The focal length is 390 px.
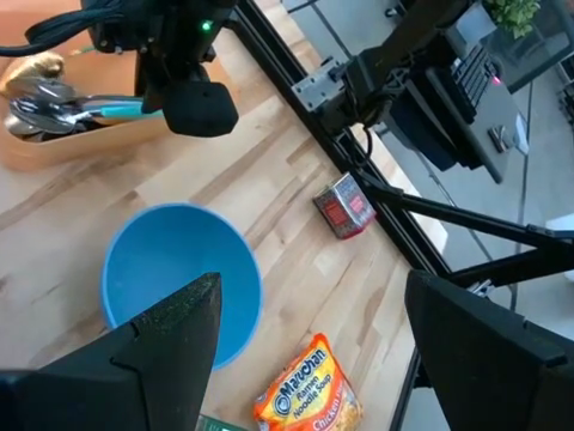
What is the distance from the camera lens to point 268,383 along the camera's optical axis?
0.426 m

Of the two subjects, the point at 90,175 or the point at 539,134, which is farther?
the point at 539,134

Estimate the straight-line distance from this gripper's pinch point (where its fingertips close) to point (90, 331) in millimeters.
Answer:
297

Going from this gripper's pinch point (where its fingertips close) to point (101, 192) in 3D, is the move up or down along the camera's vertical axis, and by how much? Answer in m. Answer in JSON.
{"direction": "up", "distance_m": 0.043}

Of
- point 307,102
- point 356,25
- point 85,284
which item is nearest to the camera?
point 85,284

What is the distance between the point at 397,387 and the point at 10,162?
550mm

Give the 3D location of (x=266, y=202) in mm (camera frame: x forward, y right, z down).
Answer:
(525, -29, -17)

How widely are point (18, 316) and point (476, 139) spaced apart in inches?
40.96

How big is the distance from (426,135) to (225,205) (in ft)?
5.020

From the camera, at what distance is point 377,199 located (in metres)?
0.667

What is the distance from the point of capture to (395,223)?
690 mm

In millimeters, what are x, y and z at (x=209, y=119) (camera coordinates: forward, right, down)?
(329, -66, -82)

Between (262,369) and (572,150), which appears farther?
(572,150)

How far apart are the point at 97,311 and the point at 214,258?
120mm

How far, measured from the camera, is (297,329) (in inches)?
18.88

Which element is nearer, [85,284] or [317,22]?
[85,284]

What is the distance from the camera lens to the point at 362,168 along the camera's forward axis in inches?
27.22

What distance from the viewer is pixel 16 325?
299mm

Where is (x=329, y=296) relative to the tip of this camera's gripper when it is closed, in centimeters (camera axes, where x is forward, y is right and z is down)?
(43.0, 5.0, 9.2)

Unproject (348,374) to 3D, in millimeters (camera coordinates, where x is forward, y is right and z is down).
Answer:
(509, 81, 209)

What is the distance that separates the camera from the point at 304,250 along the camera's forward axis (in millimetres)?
538

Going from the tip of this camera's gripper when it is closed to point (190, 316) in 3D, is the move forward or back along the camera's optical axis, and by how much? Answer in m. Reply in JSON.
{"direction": "back", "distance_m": 0.031}

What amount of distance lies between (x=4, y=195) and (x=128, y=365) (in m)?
0.348

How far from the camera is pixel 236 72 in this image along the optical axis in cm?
58.2

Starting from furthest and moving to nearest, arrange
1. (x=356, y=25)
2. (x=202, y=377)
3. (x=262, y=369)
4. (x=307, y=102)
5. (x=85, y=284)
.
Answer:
(x=356, y=25) → (x=307, y=102) → (x=262, y=369) → (x=85, y=284) → (x=202, y=377)

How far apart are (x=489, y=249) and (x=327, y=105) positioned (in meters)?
3.010

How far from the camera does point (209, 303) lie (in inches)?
3.57
